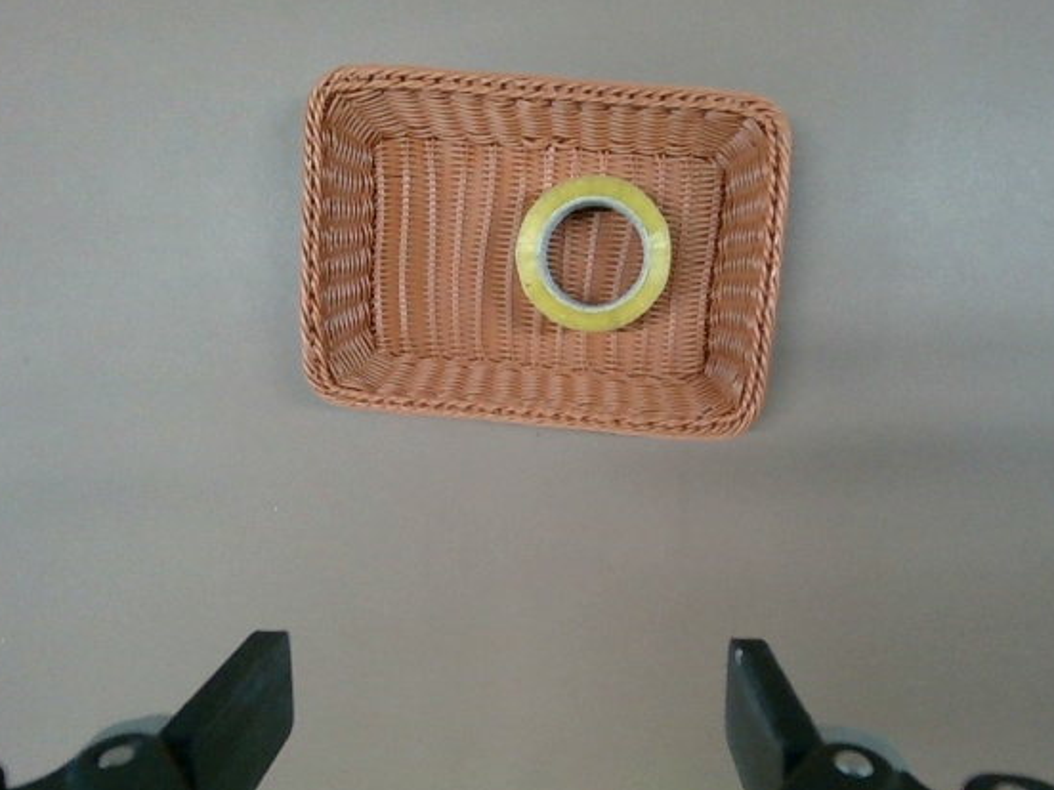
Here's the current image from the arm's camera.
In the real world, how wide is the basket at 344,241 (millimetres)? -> 243 millimetres.
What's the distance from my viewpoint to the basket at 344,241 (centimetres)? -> 56.6 centimetres.
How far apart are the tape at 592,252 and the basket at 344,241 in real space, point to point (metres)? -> 0.192 metres.
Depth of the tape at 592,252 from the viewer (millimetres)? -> 587 millimetres.
